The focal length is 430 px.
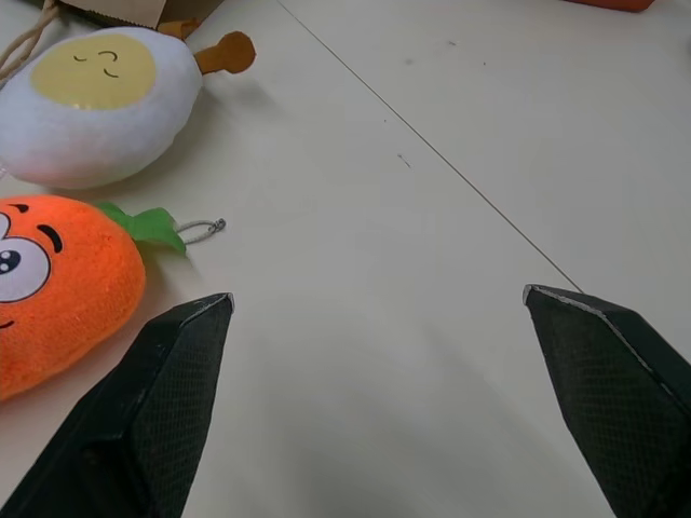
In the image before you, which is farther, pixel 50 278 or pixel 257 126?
pixel 257 126

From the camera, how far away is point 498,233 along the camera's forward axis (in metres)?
0.23

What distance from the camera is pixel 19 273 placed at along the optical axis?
0.439 ft

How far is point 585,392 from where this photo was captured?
78 millimetres

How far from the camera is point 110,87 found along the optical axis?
18.5 cm

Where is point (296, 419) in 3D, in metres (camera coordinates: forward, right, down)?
(0.138, -0.014, 0.051)

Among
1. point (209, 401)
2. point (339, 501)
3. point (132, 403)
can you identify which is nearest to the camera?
point (132, 403)

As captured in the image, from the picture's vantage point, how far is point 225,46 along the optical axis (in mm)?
223

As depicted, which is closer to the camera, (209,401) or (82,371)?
(209,401)

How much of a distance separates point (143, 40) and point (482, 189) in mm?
193

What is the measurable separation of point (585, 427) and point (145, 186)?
0.21 meters

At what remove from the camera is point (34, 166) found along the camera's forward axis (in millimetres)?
174

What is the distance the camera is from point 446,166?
24.7 centimetres

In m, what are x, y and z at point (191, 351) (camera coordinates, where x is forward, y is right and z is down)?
(0.077, -0.027, 0.016)

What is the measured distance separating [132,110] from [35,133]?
0.04 m

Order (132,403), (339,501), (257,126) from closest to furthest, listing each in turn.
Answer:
(132,403)
(339,501)
(257,126)

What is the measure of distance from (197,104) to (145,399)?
0.22m

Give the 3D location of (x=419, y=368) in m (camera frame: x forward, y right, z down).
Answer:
(0.166, 0.030, 0.041)

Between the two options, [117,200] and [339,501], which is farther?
[117,200]

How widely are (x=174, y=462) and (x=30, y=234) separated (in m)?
0.11

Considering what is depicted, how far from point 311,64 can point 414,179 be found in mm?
111

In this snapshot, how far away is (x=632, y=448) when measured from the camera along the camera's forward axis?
66 millimetres

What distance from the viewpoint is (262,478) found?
12.3cm
